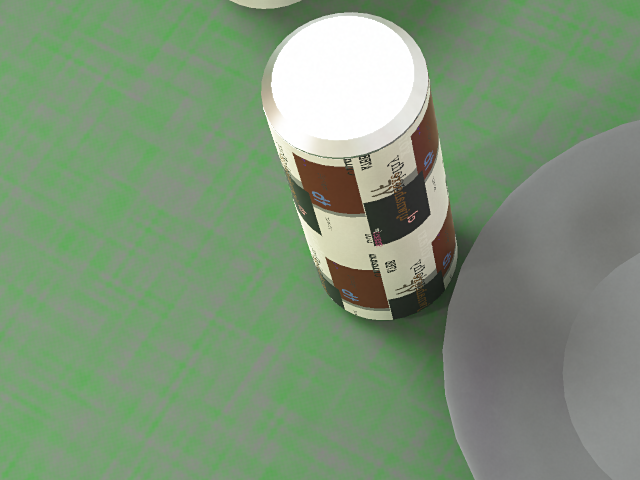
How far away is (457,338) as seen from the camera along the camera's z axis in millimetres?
662

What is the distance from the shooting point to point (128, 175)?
737 mm

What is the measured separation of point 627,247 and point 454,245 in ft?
0.209

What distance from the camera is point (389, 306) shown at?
0.678 m

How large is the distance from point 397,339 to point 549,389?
6.0 centimetres

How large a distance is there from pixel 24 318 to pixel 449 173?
0.172 m

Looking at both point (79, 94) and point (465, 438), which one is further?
point (79, 94)

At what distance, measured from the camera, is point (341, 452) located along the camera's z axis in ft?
2.211

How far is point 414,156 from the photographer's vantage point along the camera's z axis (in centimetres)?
59.6

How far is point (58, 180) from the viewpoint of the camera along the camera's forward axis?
2.430ft

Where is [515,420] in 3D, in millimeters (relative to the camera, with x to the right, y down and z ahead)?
(68, 63, 656)

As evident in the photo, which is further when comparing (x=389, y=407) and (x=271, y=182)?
(x=271, y=182)

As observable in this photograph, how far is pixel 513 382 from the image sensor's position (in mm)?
664

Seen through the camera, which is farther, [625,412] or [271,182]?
[271,182]

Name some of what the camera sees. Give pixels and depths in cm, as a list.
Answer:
- can (363, 162): 58.2 cm

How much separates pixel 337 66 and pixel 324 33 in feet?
0.043

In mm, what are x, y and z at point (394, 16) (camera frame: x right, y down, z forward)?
(30, -90, 753)

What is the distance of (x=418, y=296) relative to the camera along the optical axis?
2.224 feet
